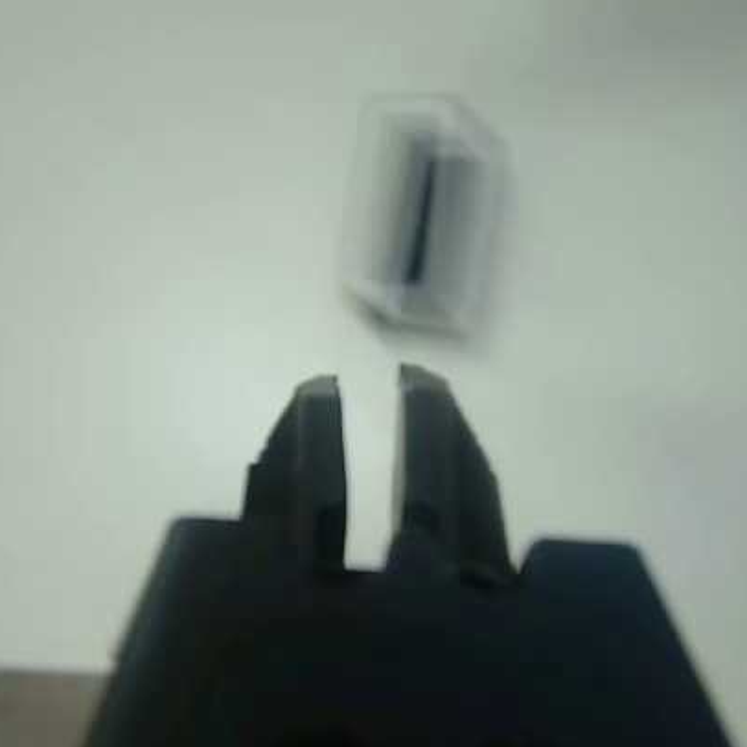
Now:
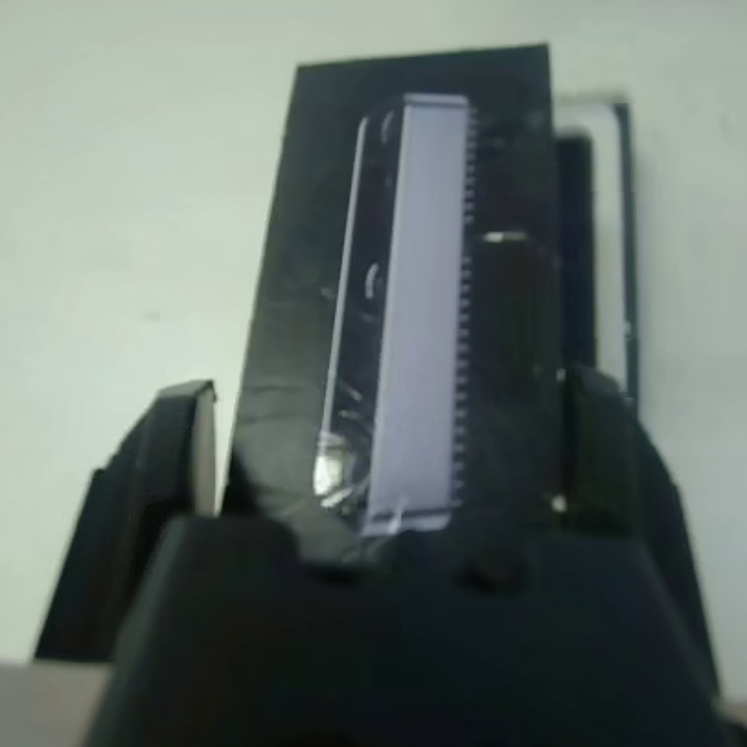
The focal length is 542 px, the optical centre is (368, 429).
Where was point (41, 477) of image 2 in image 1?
[153, 344]
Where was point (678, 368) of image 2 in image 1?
[539, 335]
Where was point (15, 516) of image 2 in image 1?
[133, 364]
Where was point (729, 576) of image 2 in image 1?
[538, 448]
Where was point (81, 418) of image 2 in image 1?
[184, 314]
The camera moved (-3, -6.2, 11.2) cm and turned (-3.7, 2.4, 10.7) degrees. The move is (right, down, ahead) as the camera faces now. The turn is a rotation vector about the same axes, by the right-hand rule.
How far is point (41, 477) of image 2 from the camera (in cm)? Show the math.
Match in image 1: (153, 344)
Lens distortion: small
Without the rotation = (153, 344) rotated by (3.7, -2.4, -10.7) degrees = (108, 351)
Shift in y = 351 − 477 = -126 px
Pixels from centre = 351 − 429 = -78 px
Depth = (focal length × move down − pixels from centre × move ahead) ÷ shift = (542 × (-6.2) − (-78) × 11.2) ÷ (-126) = (-3360.4 − (-873.6)) ÷ (-126) = -2486.8 ÷ (-126) = 19.7 cm
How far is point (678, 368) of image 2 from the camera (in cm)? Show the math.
Match in image 1: (539, 335)
Lens distortion: small
Without the rotation = (539, 335) rotated by (3.7, -2.4, -10.7) degrees = (493, 272)
Shift in x = 493 − 678 = -185 px
Pixels from centre = 493 − 368 = 125 px
Depth = (focal length × move right − pixels from centre × move ahead) ÷ shift = (542 × (-3) − 125 × 11.2) ÷ (-185) = (-1626 − 1400) ÷ (-185) = -3026 ÷ (-185) = 16.4 cm
